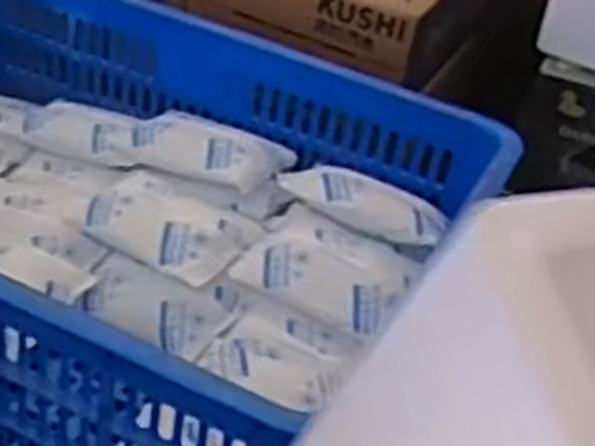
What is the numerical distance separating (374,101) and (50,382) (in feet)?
1.299

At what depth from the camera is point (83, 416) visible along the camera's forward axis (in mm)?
664

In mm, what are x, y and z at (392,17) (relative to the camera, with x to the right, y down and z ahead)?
(96, -207, 1060)

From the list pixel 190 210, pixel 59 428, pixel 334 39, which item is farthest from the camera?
pixel 334 39

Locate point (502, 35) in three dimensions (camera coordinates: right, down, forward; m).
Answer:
(0.262, -0.241, 1.357)

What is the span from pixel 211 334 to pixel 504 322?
579 millimetres

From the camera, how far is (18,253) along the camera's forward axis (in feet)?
2.803

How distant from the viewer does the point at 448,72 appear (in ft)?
4.436

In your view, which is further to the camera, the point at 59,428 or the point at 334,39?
the point at 334,39

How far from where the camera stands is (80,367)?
64.9 cm

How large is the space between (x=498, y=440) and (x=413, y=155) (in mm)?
656

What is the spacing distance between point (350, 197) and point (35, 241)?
26.8 cm

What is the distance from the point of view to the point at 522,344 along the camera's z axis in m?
0.259

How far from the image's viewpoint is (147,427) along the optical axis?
64.4cm

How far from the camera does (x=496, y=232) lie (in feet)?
0.883

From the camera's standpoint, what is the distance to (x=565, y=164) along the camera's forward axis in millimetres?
1160

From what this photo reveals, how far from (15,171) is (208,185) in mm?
193

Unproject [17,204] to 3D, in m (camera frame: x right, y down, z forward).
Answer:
(-0.246, -0.016, 0.904)

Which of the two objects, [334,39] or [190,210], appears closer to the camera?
[190,210]

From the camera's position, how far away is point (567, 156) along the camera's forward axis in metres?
1.154

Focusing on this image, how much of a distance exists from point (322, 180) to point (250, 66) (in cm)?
13.7

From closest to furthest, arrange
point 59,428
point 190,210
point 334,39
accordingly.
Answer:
point 59,428 < point 190,210 < point 334,39
